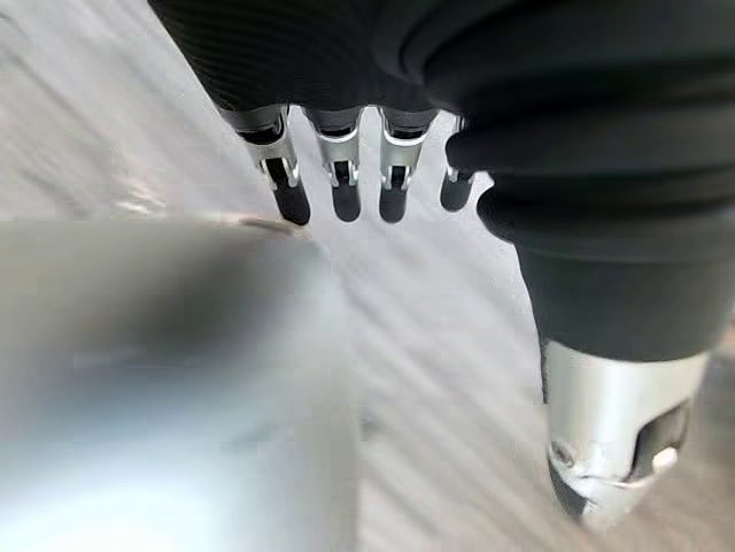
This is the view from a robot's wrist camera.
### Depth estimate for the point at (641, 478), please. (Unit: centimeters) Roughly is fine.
around 8 centimeters

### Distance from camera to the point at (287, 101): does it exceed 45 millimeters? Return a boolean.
true

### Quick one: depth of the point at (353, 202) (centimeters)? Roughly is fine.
around 18 centimeters

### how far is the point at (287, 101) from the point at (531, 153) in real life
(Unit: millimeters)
around 64 millimeters

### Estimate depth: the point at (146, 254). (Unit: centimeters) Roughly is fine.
around 18 centimeters

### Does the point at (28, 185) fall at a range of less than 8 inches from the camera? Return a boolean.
false

